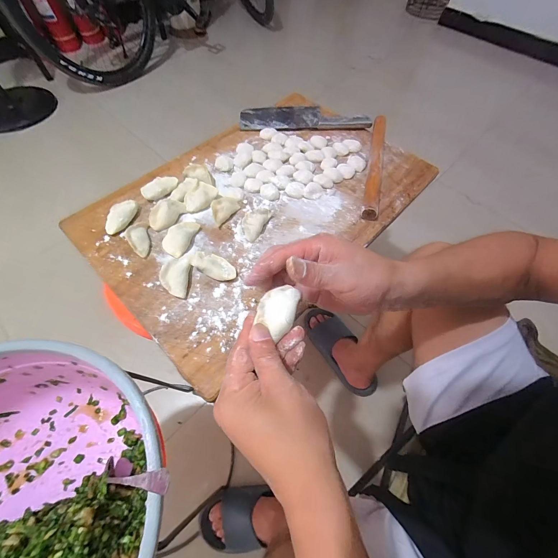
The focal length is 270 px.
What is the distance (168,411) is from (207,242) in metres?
0.524

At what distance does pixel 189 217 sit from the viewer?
0.456m

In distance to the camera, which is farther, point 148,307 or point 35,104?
point 35,104

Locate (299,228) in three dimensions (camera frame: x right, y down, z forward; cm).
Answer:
(3.5, -8.5, 45.2)

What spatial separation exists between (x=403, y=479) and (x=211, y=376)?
1.279 feet

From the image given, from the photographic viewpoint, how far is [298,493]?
172 millimetres

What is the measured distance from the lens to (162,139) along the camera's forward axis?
1724mm

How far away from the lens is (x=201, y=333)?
1.180 ft

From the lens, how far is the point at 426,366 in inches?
17.38

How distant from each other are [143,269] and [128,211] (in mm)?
113

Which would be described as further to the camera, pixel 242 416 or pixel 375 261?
pixel 375 261

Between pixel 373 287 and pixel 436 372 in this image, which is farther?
pixel 436 372

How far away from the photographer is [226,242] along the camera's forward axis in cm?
43.4

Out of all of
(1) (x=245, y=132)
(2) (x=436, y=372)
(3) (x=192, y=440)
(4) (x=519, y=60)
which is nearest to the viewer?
(2) (x=436, y=372)

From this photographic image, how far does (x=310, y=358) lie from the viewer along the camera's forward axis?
812 millimetres

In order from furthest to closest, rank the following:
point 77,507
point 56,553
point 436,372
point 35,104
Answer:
point 35,104 > point 436,372 > point 77,507 > point 56,553

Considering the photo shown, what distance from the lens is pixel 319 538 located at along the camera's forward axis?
0.164m

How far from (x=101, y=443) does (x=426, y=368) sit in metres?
0.471

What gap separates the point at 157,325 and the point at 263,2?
2.791 m

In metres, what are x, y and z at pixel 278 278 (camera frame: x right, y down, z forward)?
(-0.001, -0.001, 0.265)

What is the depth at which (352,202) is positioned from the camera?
0.485 metres

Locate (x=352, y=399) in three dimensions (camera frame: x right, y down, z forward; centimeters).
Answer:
(20.3, 33.4, 74.7)

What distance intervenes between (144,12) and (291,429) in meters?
2.587
